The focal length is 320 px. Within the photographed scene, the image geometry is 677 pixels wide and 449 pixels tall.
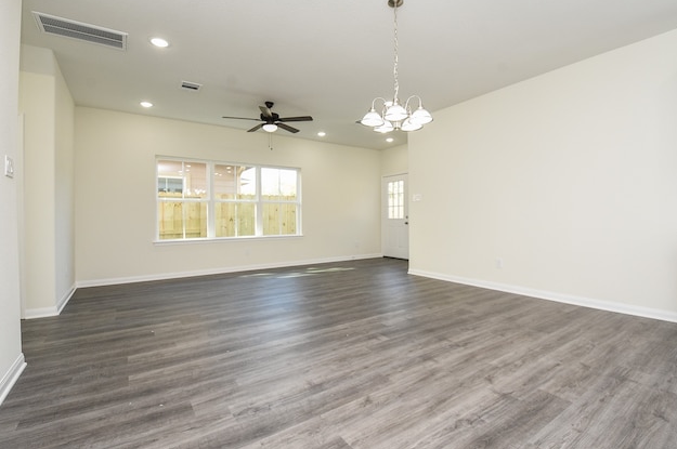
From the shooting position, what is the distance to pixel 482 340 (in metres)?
2.73

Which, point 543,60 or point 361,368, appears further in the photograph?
point 543,60

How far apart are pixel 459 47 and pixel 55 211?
4.85m

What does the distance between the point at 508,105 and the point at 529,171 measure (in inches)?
38.9

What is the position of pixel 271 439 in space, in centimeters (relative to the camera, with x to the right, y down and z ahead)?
(-32, 103, 152)

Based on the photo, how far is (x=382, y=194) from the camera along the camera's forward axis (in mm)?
8377

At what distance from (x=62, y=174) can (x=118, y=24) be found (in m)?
2.17

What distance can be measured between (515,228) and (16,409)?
509 centimetres

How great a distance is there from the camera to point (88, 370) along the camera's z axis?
2233mm

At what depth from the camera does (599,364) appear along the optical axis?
2.28 metres

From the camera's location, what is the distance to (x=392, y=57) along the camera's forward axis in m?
3.60

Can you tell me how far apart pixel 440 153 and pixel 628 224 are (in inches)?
106

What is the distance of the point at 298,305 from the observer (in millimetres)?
3853

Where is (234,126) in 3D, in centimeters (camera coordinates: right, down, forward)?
(-201, -191, 612)

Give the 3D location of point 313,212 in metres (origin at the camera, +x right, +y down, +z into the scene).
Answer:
(-0.57, -0.27, 7.29)

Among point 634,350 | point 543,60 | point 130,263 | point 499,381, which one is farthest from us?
point 130,263

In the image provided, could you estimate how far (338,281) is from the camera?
521cm

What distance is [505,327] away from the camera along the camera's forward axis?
305 centimetres

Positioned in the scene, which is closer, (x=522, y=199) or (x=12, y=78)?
(x=12, y=78)

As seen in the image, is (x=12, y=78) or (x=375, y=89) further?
(x=375, y=89)

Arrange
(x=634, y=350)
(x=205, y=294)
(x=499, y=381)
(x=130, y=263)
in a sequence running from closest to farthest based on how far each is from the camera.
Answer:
(x=499, y=381) → (x=634, y=350) → (x=205, y=294) → (x=130, y=263)

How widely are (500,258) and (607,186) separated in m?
1.51

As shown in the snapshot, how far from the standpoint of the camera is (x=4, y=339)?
1.96 meters
